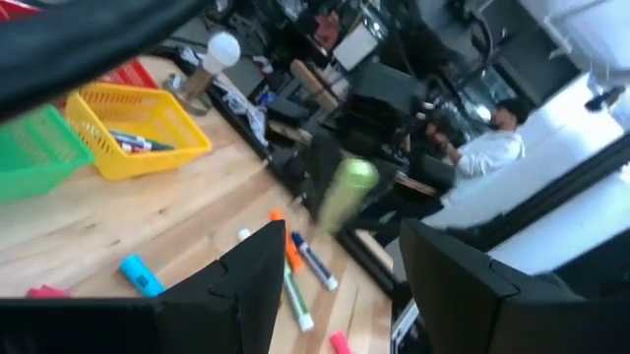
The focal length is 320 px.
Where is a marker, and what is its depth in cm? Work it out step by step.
Pixel: (322, 273)
Endpoints: (291, 234), (335, 288)
Span in pixels = sqrt((335 - 291)**2 + (288 - 234)**2) = 70 px
Actual span ~ 11.9 cm
Distance = focal length * actual span / span in pixels = 320 * 11.9 / 70 = 54.4 cm
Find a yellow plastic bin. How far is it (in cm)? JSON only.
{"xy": [108, 107], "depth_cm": 40.6}
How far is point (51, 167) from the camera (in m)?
0.27
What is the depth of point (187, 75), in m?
0.69
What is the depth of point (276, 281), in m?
0.09
